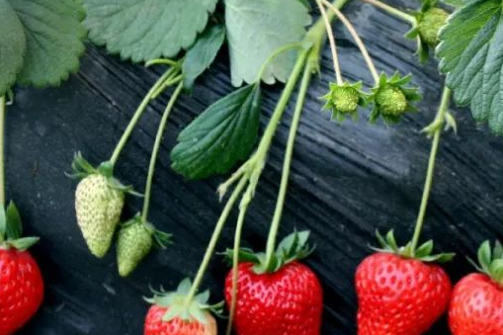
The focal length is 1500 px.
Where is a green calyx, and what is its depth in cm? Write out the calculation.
Pixel: (409, 250)
Opposite edges: (377, 241), (451, 259)
Span in the image = √((451 − 377)² + (259 − 241)²) = 76 px
Actual span ≈ 2.5 cm
Distance = focal length × actual span / span in the image = 1500 × 2.5 / 76 = 49.3 cm
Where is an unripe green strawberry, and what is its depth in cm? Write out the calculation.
Pixel: (98, 205)
Opposite edges: (79, 154), (102, 255)
Span in the image = √((102 − 79)² + (255 − 154)²) = 104 px
Actual span ≈ 3.4 cm
Distance = focal length × actual span / span in the image = 1500 × 3.4 / 104 = 49.0 cm
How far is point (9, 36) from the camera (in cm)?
47.9
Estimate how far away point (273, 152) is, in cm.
50.5
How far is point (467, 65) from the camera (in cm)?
44.2
